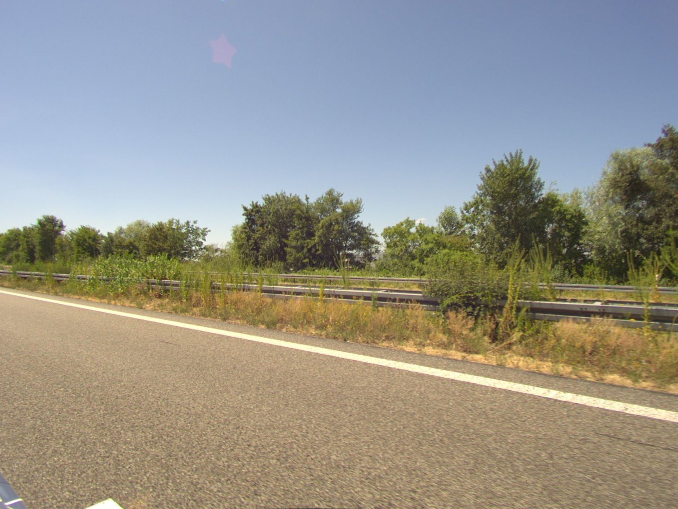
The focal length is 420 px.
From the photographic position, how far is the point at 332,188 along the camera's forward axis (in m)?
40.7

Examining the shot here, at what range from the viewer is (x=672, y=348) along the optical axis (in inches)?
222

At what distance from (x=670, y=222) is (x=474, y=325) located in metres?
22.0

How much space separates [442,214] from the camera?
39.8m

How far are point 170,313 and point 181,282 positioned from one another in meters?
1.71

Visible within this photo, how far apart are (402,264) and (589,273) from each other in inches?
515

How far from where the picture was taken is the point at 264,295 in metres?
10.9

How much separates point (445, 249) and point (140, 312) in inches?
987

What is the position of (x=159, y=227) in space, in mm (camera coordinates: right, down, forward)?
(-30537, -4434, 70046)

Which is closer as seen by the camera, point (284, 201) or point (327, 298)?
point (327, 298)

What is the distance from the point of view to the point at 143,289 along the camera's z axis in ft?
46.2

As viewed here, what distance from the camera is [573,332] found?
22.4 feet

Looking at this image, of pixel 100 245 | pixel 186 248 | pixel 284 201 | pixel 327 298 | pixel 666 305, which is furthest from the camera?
pixel 100 245

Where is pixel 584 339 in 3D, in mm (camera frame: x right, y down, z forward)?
(3377, 1139, 6047)

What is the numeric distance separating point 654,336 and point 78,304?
1499 centimetres

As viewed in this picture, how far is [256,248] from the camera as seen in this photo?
1798 inches

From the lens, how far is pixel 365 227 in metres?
40.8

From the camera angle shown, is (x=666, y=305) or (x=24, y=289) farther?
(x=24, y=289)

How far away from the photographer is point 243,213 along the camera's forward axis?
46.1 meters

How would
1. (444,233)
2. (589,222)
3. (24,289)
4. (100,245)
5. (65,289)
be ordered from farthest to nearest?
1. (100,245)
2. (444,233)
3. (589,222)
4. (24,289)
5. (65,289)

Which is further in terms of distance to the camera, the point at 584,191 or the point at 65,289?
the point at 584,191

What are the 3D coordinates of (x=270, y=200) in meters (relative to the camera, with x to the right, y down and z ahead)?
(-7.31, -5.55, 44.30)

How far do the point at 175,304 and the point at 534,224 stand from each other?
2332cm
